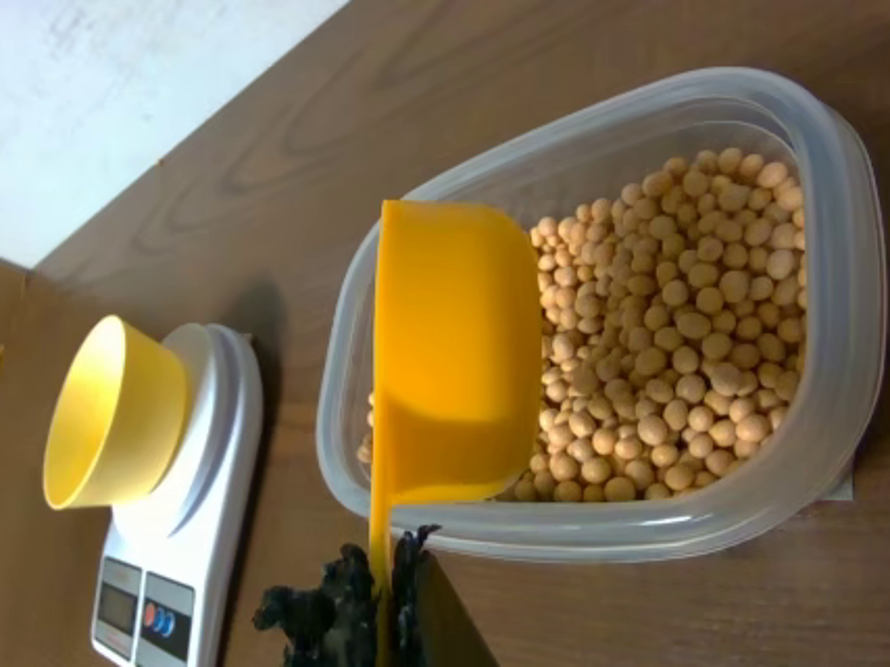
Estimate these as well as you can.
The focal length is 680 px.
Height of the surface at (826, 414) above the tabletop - 7 cm
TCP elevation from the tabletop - 14 cm
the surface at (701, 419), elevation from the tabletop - 5 cm
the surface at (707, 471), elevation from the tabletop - 5 cm
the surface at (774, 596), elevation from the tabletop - 0 cm
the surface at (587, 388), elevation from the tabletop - 5 cm
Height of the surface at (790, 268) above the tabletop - 5 cm
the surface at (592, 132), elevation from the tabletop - 7 cm
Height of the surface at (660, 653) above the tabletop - 0 cm
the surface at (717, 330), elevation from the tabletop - 5 cm
